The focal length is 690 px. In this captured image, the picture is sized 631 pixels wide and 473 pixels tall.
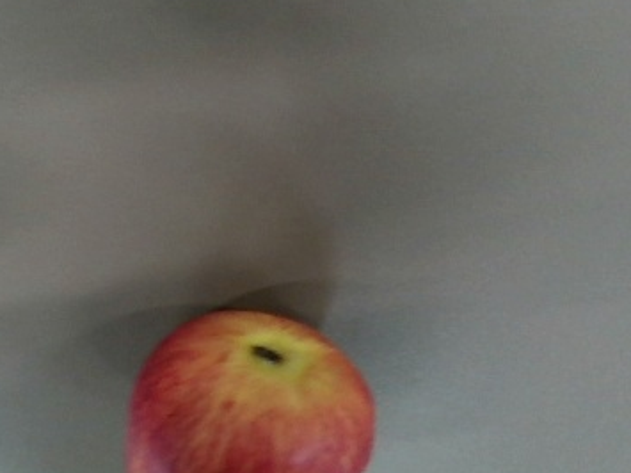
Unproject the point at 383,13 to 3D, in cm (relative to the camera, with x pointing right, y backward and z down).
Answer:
(1.5, -16.6, -5.2)

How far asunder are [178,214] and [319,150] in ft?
0.14

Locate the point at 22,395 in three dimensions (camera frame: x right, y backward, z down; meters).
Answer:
(-0.097, -0.216, 0.053)

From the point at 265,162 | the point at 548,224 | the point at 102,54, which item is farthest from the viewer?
the point at 548,224

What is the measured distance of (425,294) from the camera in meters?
0.21

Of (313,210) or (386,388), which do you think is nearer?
(313,210)

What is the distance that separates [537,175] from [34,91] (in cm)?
13.3

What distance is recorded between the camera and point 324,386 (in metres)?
0.17

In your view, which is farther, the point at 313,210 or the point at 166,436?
the point at 313,210

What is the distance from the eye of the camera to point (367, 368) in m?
0.23

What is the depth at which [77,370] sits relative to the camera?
0.21 metres

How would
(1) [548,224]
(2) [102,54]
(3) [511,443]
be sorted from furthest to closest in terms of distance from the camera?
(3) [511,443], (1) [548,224], (2) [102,54]

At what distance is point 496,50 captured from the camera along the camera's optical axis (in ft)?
0.57

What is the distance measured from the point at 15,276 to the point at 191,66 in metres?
0.08

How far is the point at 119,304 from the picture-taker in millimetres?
201

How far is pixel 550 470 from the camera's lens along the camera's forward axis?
0.26m

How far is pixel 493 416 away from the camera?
0.799ft

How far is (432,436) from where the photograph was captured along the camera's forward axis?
0.25 meters

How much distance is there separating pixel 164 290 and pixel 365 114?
0.08 metres

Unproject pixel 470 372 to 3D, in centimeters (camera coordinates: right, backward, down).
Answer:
(5.0, -23.1, 4.5)

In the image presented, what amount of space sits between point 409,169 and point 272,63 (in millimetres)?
47

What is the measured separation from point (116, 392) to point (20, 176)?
3.21 inches
